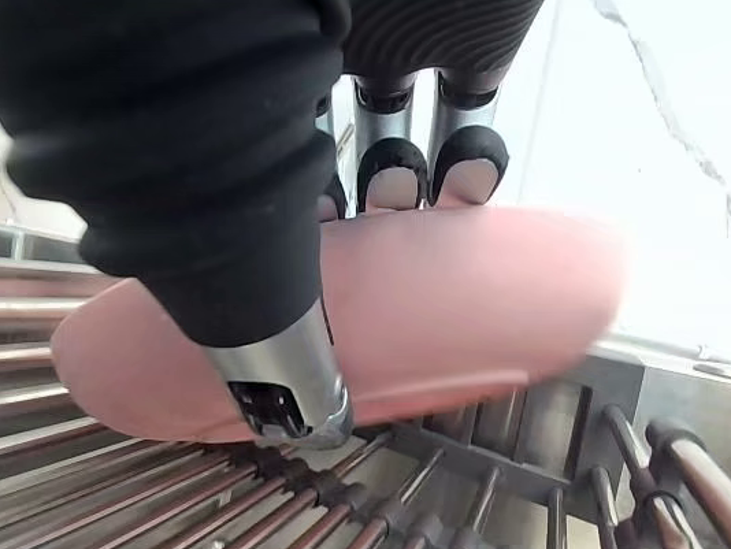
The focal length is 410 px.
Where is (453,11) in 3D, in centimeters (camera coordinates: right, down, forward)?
(1.3, -4.1, 6.8)

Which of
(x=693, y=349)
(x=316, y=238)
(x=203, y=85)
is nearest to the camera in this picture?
(x=203, y=85)

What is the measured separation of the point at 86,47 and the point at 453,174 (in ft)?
0.291

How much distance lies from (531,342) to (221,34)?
9.8 cm

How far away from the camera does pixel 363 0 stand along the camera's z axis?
65 mm

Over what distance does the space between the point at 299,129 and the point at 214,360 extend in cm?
4.2

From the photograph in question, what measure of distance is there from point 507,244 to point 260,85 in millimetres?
84

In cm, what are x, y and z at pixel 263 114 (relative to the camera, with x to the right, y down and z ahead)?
(-1.1, -1.8, 4.6)

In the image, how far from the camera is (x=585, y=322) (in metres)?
0.110

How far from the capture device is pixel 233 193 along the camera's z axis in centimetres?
4.8

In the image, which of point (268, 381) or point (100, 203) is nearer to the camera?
point (100, 203)

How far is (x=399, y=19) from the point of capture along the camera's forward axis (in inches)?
2.75

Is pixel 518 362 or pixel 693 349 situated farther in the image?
pixel 693 349

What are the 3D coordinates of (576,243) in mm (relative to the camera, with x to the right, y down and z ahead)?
(55, -8, 113)

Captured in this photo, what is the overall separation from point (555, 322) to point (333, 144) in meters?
0.079

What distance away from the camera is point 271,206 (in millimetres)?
52

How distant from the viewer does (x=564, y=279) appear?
0.363ft

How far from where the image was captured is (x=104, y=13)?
3.5cm

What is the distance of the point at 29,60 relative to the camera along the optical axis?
37 mm

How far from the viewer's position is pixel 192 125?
0.138 feet

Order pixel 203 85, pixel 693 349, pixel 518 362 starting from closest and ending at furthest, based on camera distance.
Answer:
pixel 203 85, pixel 518 362, pixel 693 349

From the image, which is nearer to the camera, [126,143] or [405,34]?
[126,143]
